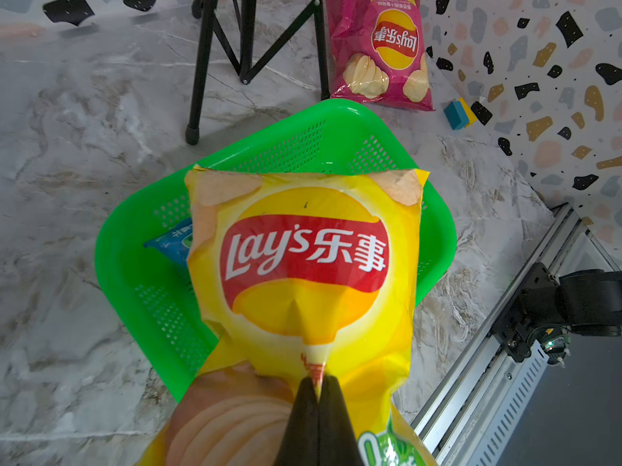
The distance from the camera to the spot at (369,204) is 4.8 in.
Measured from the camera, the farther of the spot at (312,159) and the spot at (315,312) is the spot at (312,159).
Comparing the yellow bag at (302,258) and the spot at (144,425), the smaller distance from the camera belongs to the yellow bag at (302,258).
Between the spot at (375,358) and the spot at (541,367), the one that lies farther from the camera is the spot at (541,367).
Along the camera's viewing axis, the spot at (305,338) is 3.6 in out.
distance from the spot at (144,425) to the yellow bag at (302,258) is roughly 12.2 in
